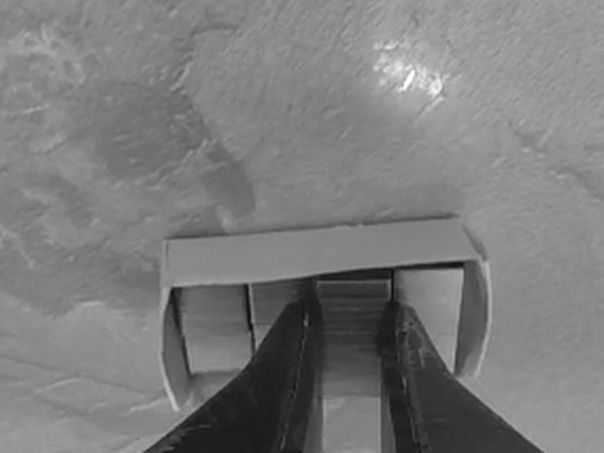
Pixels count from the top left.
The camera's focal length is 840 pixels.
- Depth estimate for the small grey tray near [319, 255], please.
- Roughly 0.148 m from the viewpoint.
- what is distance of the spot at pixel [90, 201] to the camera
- 0.146 m, roughly.
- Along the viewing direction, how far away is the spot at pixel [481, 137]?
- Estimated at 0.145 m.
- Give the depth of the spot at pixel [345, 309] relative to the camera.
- Its depth is about 0.149 m.
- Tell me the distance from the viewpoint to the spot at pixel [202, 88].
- The camera is 0.136 m from the spot at pixel [202, 88].
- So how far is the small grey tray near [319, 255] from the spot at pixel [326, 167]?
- Roughly 0.016 m.
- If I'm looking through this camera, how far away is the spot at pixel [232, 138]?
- The depth is 0.141 m.
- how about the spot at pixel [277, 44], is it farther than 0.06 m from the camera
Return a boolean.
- true
